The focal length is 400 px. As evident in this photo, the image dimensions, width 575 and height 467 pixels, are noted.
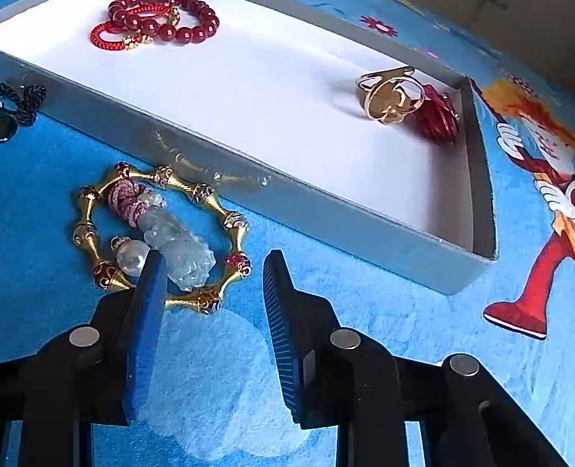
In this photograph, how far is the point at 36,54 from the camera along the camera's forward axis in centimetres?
19.1

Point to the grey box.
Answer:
[199, 129]

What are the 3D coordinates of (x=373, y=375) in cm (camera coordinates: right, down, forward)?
(1.8, 2.8, 7.4)

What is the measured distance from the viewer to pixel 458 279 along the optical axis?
6.65 inches

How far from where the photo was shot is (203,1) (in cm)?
25.3

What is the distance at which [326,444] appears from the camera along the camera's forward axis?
129mm

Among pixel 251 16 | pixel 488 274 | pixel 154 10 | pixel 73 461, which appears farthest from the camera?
pixel 251 16

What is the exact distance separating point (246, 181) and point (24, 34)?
0.18m

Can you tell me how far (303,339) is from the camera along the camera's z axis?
8.6 centimetres

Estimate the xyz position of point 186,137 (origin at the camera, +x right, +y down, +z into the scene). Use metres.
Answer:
(-0.040, -0.038, 0.150)

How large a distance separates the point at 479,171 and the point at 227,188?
0.459 feet

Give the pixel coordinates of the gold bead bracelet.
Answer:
(239, 237)

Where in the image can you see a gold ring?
(392,97)

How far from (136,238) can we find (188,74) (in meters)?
0.12

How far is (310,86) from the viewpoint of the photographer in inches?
9.48

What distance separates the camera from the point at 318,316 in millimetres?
94

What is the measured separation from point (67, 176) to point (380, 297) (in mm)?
150

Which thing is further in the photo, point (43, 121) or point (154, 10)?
point (154, 10)

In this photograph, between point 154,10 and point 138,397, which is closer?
point 138,397

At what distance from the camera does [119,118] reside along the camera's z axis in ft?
0.50
